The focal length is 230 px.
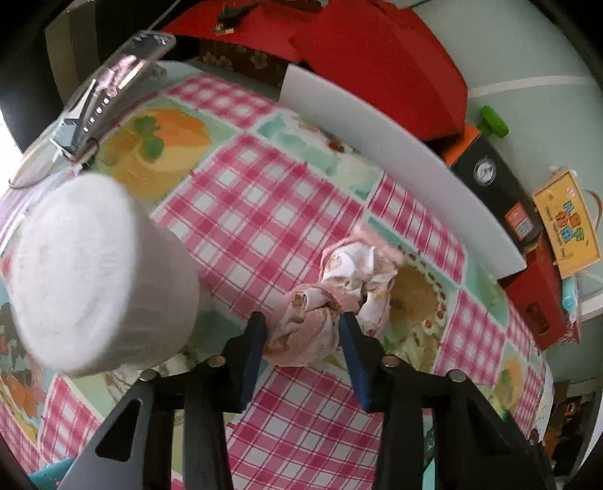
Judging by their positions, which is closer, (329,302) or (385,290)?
(329,302)

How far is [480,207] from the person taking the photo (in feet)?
0.667

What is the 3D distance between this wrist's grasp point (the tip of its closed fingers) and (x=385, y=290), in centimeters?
5.6

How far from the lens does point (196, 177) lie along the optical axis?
151mm

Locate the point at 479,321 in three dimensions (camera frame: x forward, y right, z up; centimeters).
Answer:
(18.4, 18.8, -6.5)

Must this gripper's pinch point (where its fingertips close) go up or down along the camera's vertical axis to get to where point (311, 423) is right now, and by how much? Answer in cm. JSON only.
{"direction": "down", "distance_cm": 7.0}

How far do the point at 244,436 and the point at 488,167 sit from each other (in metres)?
0.321

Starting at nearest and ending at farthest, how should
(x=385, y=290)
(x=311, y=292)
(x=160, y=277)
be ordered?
(x=160, y=277), (x=311, y=292), (x=385, y=290)

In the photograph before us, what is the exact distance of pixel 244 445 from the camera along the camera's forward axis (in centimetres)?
10.5

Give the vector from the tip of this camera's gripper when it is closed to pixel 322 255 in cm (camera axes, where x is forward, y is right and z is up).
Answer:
(2.5, 1.5, 3.7)

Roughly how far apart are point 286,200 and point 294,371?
0.116m

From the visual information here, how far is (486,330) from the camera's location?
0.184 metres

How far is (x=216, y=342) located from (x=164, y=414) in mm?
71

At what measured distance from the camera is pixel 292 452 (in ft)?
0.361

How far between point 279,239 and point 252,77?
386mm

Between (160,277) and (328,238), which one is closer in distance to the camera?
(160,277)

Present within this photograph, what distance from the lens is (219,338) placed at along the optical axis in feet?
0.415

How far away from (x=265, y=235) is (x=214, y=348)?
0.263 feet

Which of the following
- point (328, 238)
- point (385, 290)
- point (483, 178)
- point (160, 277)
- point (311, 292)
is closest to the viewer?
point (160, 277)

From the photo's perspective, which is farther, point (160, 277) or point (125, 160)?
point (125, 160)

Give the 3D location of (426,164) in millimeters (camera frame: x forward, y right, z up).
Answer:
(209, 136, 103)

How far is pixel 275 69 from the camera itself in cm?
30.7

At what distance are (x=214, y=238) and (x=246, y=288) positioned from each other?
1.54 inches

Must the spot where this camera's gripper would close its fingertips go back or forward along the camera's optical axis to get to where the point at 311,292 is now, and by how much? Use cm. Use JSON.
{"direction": "back", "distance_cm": 1.8}

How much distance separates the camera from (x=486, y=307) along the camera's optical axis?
0.631 feet

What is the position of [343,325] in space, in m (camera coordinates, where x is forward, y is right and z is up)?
(0.108, 0.021, -0.032)

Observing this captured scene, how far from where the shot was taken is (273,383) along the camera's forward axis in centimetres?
12.5
